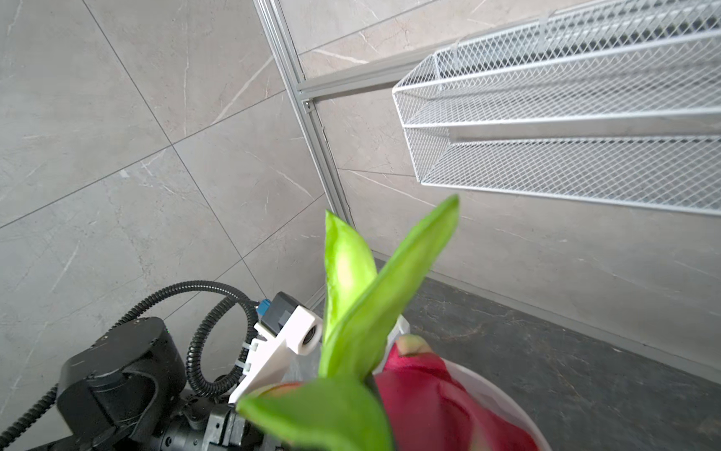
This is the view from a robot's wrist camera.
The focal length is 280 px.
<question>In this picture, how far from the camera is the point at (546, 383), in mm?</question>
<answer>about 425 mm</answer>
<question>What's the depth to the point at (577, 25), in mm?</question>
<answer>about 284 mm</answer>
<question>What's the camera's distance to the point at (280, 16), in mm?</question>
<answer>about 545 mm</answer>
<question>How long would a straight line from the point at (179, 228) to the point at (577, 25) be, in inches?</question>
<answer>about 24.8 in</answer>
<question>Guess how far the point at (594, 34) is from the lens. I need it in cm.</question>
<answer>about 27.7 cm</answer>
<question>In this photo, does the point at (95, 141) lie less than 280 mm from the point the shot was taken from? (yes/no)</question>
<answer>no</answer>
